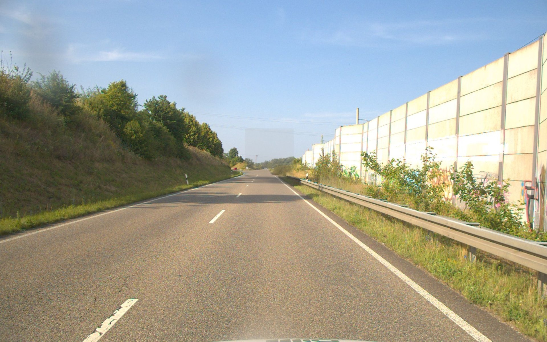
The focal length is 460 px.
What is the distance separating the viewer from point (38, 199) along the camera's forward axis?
1766cm

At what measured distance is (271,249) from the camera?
8.83 metres

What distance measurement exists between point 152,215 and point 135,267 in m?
8.00

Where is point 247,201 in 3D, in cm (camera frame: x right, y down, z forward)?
(-145, 150, 2161)

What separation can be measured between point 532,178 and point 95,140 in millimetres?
28151

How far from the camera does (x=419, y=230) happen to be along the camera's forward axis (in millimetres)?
9920

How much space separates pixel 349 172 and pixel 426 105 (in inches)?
997

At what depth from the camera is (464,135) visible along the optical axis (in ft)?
76.9

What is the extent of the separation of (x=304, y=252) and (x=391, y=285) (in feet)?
8.84

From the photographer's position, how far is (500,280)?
6.06 m

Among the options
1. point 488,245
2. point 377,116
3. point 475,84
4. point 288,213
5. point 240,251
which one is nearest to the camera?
point 488,245

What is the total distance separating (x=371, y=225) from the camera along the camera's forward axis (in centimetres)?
1207

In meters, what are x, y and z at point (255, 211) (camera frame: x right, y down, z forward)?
(-0.81, 1.51, 16.90)

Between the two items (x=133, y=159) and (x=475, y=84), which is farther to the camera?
(x=133, y=159)

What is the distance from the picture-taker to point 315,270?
701 cm

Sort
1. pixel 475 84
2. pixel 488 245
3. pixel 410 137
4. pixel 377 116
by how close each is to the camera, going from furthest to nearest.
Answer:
pixel 377 116
pixel 410 137
pixel 475 84
pixel 488 245

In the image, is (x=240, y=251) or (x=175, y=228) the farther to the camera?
(x=175, y=228)

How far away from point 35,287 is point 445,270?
5.54 meters

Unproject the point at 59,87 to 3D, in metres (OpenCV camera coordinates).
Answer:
(-14.66, -5.18, 30.93)

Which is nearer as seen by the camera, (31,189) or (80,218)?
(80,218)

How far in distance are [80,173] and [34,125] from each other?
4097 mm

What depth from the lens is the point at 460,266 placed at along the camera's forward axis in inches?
273

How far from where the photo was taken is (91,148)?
31.3m
